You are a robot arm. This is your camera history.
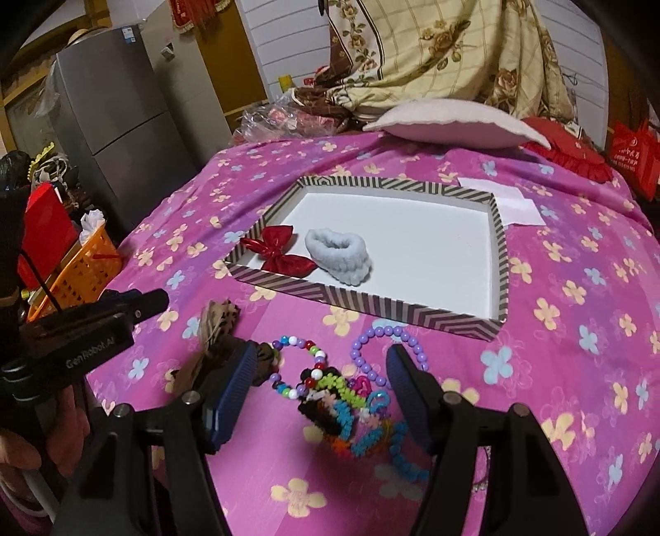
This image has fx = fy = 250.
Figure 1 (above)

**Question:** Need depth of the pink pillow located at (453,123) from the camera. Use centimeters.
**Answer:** 38.8 cm

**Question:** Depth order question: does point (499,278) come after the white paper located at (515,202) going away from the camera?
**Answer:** nope

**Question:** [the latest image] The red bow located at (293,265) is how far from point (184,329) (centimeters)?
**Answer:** 17.1 cm

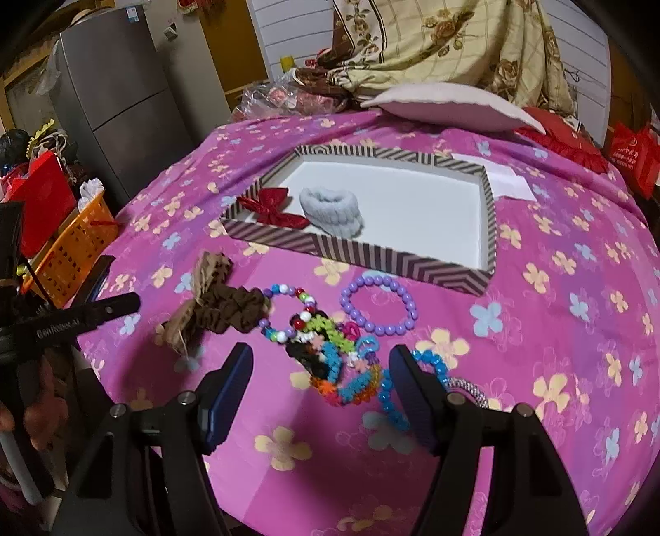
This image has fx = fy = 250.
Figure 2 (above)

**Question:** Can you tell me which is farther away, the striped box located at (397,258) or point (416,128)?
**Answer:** point (416,128)

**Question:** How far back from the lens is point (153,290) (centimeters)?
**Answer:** 31.1 cm

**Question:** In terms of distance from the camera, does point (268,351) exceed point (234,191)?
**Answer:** nope

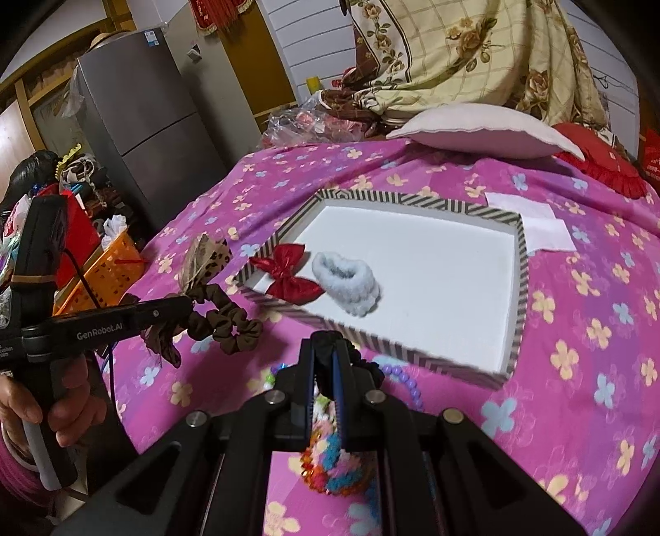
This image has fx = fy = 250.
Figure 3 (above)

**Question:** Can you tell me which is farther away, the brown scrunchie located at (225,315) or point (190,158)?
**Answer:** point (190,158)

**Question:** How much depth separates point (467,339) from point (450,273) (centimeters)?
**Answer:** 5.8 cm

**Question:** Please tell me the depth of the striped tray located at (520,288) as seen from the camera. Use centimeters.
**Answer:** 19.8 cm

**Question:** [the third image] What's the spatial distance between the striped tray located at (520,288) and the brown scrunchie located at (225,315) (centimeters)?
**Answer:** 29.2 cm

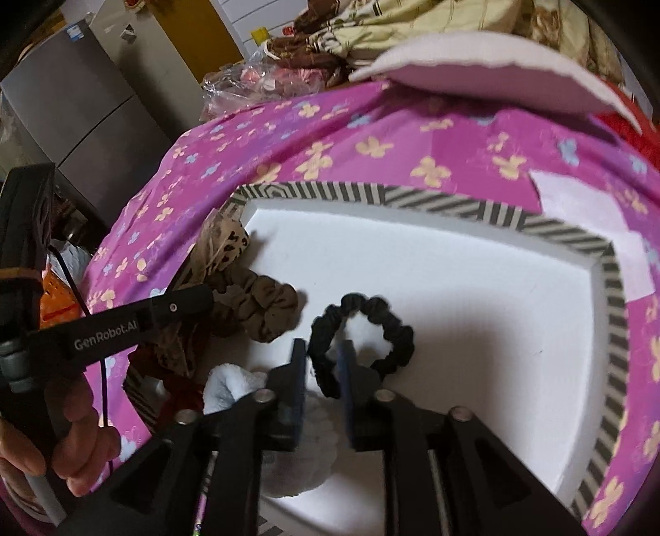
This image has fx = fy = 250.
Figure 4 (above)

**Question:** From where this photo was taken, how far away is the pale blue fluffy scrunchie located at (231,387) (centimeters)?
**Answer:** 11.9 cm

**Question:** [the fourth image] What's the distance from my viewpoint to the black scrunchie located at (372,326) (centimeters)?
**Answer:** 15.5 cm

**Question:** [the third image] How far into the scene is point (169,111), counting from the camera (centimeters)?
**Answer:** 96.6 cm

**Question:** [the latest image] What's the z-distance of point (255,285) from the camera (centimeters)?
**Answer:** 17.1 cm

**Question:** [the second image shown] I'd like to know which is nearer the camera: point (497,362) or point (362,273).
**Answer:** point (497,362)

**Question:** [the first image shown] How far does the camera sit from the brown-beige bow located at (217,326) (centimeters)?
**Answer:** 25.6 cm

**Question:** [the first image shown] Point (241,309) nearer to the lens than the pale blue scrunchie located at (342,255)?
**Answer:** nope

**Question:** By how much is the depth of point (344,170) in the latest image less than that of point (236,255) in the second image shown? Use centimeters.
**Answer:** 7.3 cm

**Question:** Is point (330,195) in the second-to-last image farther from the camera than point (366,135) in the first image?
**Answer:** nope

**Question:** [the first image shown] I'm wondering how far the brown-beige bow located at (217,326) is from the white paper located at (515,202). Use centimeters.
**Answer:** 47.2 cm

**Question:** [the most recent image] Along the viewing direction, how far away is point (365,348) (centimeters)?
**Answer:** 15.0 cm

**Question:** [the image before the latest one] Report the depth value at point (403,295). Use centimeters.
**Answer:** 26.9 cm

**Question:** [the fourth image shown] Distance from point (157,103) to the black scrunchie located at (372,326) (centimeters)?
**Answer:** 179.3 cm

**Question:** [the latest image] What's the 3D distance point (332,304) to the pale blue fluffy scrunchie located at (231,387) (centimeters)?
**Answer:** 8.7 cm

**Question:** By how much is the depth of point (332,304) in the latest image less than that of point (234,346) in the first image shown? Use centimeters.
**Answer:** 7.4 cm

